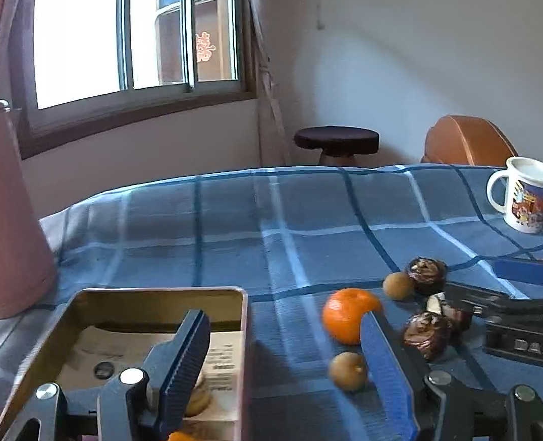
1. Is it the printed mug at 525,200 or the metal tin at 159,299 that's closer to the camera? Answer in a sentence.
Comparing the printed mug at 525,200 and the metal tin at 159,299, the smaller distance from the camera belongs to the metal tin.
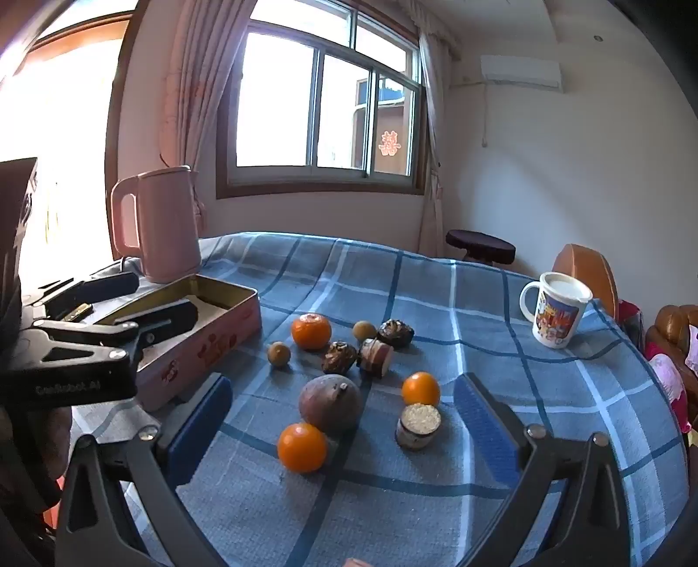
2. Is it the cut roll at 417,426 or point 535,198 that's closer to the camera? Answer in a sentence.
Comparing the cut roll at 417,426 and point 535,198, the smaller distance from the camera belongs to the cut roll at 417,426.
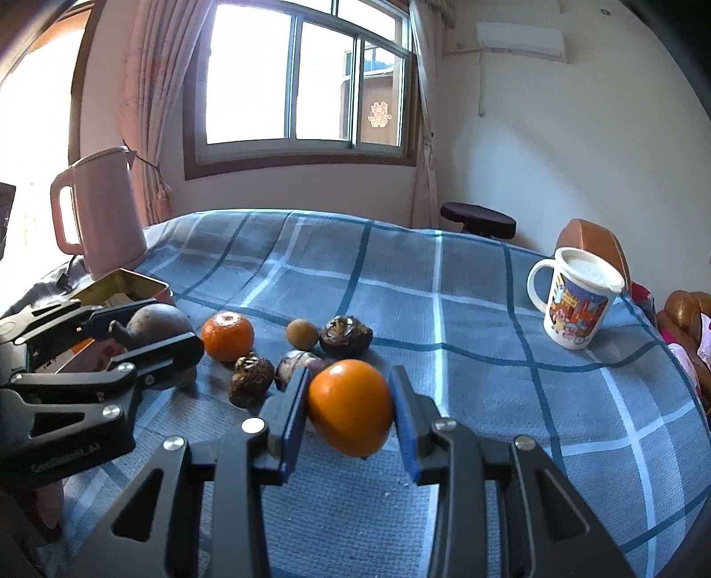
3. Is it the smooth orange fruit at 349,407 or the mug at 575,305 that's closer to the camera? Answer in a sentence.
Comparing the smooth orange fruit at 349,407 and the mug at 575,305, the smaller distance from the camera belongs to the smooth orange fruit.
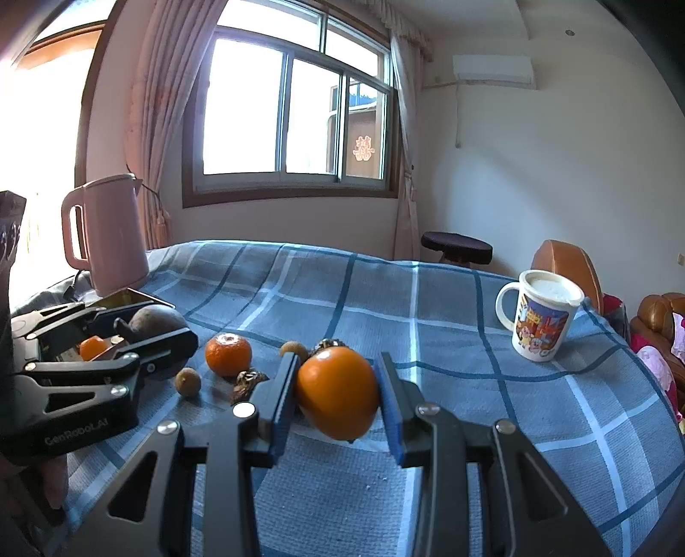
4. Is it the glossy orange fruit at 338,392 or point 308,244 that's closer to the camera? Answer in a sentence.
Comparing the glossy orange fruit at 338,392 and point 308,244, the smaller distance from the camera belongs to the glossy orange fruit at 338,392.
